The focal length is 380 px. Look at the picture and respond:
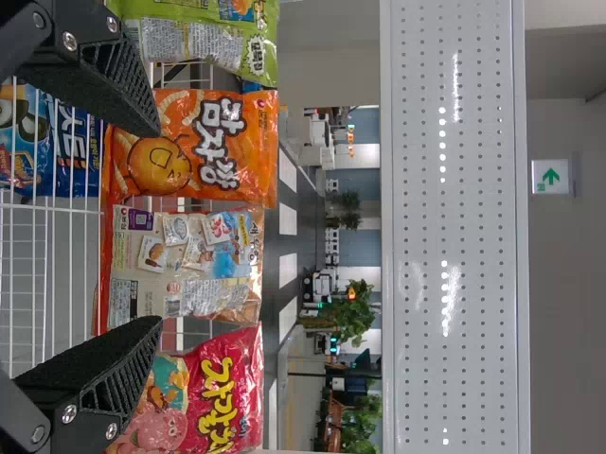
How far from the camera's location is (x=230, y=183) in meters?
0.485

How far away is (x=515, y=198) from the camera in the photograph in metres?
0.490

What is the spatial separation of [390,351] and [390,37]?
0.431 m

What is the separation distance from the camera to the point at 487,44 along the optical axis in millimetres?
497

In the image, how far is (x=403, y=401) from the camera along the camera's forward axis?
1.626ft

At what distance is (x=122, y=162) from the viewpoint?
0.446 meters

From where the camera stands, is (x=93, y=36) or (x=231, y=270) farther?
(x=231, y=270)

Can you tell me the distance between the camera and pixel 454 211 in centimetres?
49.7

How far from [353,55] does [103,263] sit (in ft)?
5.417

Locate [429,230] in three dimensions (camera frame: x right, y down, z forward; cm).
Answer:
(16.3, 0.7, 50.0)

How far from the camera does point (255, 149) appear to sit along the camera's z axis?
1.632 feet

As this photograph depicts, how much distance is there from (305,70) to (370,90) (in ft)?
1.493

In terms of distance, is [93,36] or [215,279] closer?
[93,36]

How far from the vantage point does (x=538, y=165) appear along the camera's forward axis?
7.907 ft

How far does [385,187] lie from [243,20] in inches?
11.67

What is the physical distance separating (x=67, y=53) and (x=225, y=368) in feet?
1.467

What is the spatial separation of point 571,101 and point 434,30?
2.471 meters

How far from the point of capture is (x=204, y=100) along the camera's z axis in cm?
48.4

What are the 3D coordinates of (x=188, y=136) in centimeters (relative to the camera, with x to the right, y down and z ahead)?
(-14.9, -11.2, 47.0)

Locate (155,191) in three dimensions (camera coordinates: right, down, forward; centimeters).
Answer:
(-19.2, -4.2, 47.2)
